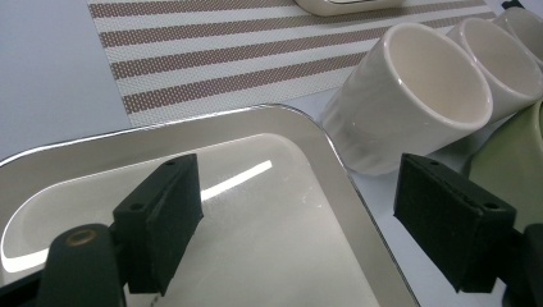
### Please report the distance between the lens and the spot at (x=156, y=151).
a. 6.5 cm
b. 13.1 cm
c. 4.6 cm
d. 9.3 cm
b

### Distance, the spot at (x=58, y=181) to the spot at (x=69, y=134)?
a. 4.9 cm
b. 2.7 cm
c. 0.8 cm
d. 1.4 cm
b

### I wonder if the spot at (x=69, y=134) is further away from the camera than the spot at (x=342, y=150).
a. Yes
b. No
b

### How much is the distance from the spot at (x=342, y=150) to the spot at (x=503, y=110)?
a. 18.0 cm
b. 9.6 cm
b

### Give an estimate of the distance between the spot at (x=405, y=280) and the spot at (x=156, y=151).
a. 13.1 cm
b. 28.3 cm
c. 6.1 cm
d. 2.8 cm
a

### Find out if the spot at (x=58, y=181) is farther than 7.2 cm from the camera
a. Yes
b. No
a

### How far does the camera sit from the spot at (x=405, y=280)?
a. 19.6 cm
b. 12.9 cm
b

